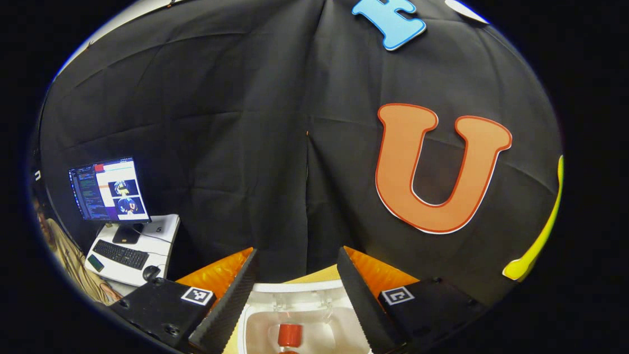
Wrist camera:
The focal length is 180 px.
Which is the more faraway one, the side desk at pixel <162, 230> or the spot at <363, 215>? Answer in a sentence. Given the side desk at pixel <162, 230> and the spot at <363, 215>, the farther one from the lens is the side desk at pixel <162, 230>.
Estimate the true distance between the side desk at pixel <162, 230> and the spot at <363, 215>. Measure in centimeters. Answer in a sentence. The Euclidean distance from the side desk at pixel <162, 230> to the spot at <363, 215> measures 88.1 cm.
How far off is the spot at <399, 170> from whoever took this picture? Measure in centimeters. Answer in a sentence. Seen from the camera, the spot at <399, 170> lies at a depth of 38.6 cm.
